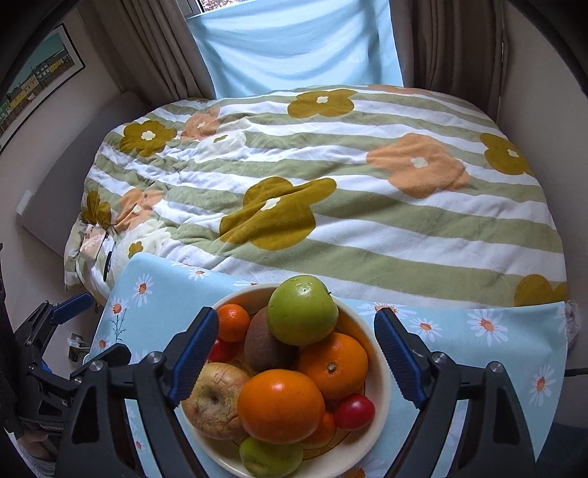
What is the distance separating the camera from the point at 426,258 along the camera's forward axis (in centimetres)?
40.0

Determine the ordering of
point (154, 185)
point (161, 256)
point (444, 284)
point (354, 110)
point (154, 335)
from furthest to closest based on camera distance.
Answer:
point (154, 185), point (354, 110), point (161, 256), point (444, 284), point (154, 335)

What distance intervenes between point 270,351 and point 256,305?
2.14 inches

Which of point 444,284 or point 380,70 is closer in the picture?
point 444,284

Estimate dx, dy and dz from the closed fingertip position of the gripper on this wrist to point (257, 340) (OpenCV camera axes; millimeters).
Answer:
(-33, 39, 51)

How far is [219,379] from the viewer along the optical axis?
0.151 meters

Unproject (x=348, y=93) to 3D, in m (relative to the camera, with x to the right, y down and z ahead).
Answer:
(0.210, -0.620, 0.711)

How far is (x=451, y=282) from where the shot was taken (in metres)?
0.355

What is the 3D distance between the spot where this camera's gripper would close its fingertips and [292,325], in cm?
3.1

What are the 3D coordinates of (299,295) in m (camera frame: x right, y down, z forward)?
(0.003, 0.031, 0.157)

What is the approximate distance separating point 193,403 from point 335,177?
0.526m

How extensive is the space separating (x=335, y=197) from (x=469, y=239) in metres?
0.319

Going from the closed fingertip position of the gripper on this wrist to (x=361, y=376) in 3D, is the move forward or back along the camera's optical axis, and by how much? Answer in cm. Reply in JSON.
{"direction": "forward", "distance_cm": 2.0}

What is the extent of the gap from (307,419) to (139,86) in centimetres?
172.8

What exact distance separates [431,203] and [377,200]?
0.435 ft

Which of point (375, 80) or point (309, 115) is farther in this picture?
point (375, 80)

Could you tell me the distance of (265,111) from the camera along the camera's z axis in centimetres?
77.4

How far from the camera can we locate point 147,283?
295 millimetres

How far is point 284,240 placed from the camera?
1.574 ft

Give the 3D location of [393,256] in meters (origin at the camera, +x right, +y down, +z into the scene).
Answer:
(0.197, 0.009, 0.419)

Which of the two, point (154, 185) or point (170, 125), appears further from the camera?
point (170, 125)

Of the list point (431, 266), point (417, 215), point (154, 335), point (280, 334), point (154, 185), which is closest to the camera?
point (280, 334)

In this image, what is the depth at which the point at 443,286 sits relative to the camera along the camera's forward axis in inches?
14.07

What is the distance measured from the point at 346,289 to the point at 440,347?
9.36 inches

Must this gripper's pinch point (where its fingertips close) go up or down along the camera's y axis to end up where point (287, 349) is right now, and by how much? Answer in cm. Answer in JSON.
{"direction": "down", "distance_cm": 4.5}

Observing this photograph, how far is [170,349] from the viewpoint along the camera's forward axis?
77mm

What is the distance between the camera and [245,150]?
2.294ft
